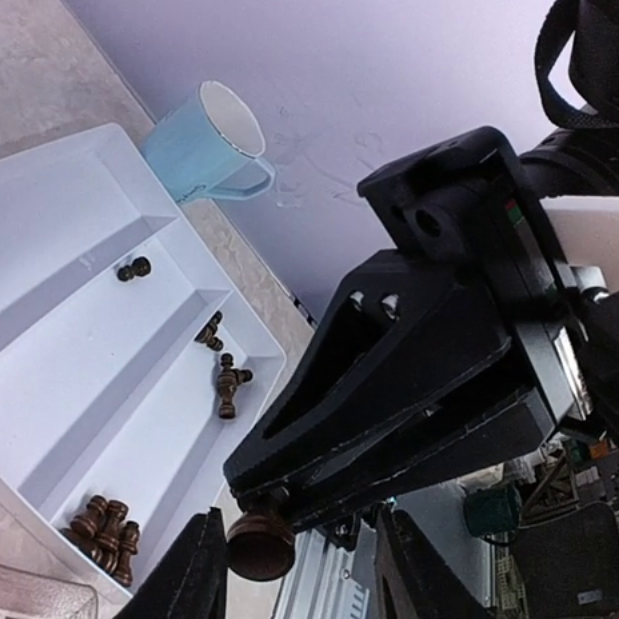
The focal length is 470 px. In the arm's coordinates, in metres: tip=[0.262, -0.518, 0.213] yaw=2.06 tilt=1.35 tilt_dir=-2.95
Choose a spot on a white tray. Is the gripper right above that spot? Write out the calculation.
White tray: pixel (62, 375)
Where the gripper would land: (299, 532)
Offset right in the image ≈ 0.008 m (measured in the arm's xy plane; from this camera angle, the point appears left of the landing spot)
Offset up in the image ≈ 0.127 m
Image right, in the arm's axes = (cos(yaw), sin(yaw)) = (cos(2.06), sin(2.06)) = (-0.470, 0.883)
Image up, in the arm's axes = (-sin(yaw), cos(yaw)) = (-0.883, -0.470)
Move = offset right · image right + offset up · image up = 0.008 · (-0.470, 0.883) + 0.127 · (-0.883, -0.470) = (-0.116, -0.053) m
Goal = tip + move = (0.262, -0.518) + (-0.116, -0.053) = (0.146, -0.571) m
Distance to move = √((-0.116)² + (-0.053)²) = 0.128 m
Lined up (within 0.02 m)? 0.128 ≥ 0.02, so no
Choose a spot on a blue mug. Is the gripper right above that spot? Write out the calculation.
Blue mug: pixel (210, 138)
Where the gripper would land: (299, 532)
Offset right in the image ≈ 0.014 m (measured in the arm's xy plane; from this camera angle, the point appears left of the landing spot)
Offset up in the image ≈ 0.309 m
Image right, in the arm's axes = (cos(yaw), sin(yaw)) = (cos(2.06), sin(2.06)) = (-0.470, 0.883)
Image up, in the arm's axes = (-sin(yaw), cos(yaw)) = (-0.883, -0.470)
Move = offset right · image right + offset up · image up = 0.014 · (-0.470, 0.883) + 0.309 · (-0.883, -0.470) = (-0.279, -0.133) m
Goal = tip + move = (0.262, -0.518) + (-0.279, -0.133) = (-0.017, -0.651) m
Distance to move = √((-0.279)² + (-0.133)²) = 0.309 m
Lined up (within 0.02 m)? 0.309 ≥ 0.02, so no
